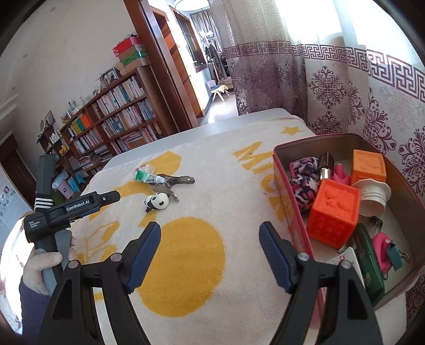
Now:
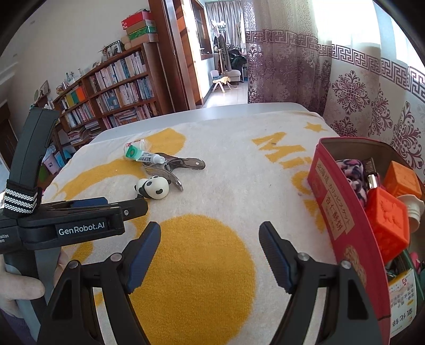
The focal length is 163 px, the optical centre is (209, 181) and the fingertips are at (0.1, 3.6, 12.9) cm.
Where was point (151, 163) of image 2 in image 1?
[155, 183]
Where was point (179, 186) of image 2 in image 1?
[176, 198]
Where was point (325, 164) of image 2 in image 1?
[277, 167]
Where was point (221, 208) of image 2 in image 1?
[204, 210]
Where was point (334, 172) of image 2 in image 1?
[281, 173]
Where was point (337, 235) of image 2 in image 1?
[290, 222]
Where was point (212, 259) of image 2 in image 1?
[198, 251]
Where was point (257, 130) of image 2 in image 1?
[238, 143]
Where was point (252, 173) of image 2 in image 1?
[229, 181]
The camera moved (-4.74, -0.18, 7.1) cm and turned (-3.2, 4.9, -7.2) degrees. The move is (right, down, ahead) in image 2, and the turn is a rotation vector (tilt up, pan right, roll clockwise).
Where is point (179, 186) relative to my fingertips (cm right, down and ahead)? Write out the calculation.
Same point in image 1: (176, 198)
Lens distortion: small
Corrected for the turn = (176, 198) rotated by (3.2, -4.9, 7.2) degrees = (160, 184)
Shift in x = 160 - 179 = -19 px
Pixels from centre = 160 - 209 = -49 px
Depth = (focal length × move right - pixels from centre × move ahead) / shift = (163 × (-4.74) - (-49) × 7.1) / (-19) = (-772.62 - (-347.9)) / (-19) = -424.72 / (-19) = 22.4 cm
Right of the camera = (x - centre x) × depth / focal length = (179 - 209) × 22.4 / 163 = -4.1 cm
Down from the camera = (y - centre y) × depth / focal length = (186 - 181) × 22.4 / 163 = 0.7 cm
Offset = (right, down, depth) - fingertips = (-4.1, 0.7, 22.4) - (0.1, 3.6, 12.9) = (-4.2, -2.9, 9.5) cm
Is that point where the fingertips would close? no
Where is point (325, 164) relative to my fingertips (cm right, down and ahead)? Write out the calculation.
Same point in image 1: (277, 167)
Lens distortion: too large to triangulate
Depth ≈ 14.1 cm
Right of the camera ≈ 12.4 cm
Down from the camera ≈ -1.8 cm
Offset = (right, down, depth) - fingertips = (12.4, -1.8, 14.1) - (0.1, 3.6, 12.9) = (12.3, -5.4, 1.2) cm
Is that point where the fingertips would close? no
